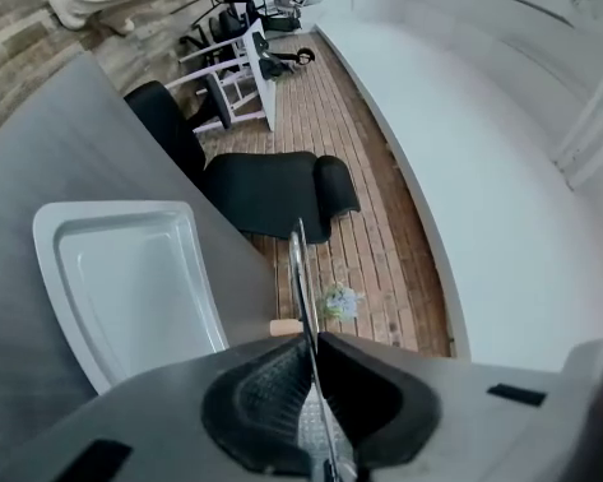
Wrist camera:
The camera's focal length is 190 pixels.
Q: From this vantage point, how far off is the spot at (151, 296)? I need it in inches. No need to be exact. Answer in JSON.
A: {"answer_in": 8}
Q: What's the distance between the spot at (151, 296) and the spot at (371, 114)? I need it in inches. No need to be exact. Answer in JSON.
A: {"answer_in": 59}
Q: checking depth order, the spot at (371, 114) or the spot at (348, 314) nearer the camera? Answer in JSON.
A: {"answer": "spot at (348, 314)"}
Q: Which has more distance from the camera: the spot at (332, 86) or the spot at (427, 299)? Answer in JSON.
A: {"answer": "spot at (332, 86)"}
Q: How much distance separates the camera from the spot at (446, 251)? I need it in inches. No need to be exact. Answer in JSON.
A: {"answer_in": 24}
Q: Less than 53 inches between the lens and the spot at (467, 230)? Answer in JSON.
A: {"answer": true}
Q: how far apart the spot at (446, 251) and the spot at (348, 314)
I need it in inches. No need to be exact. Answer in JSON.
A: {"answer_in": 17}
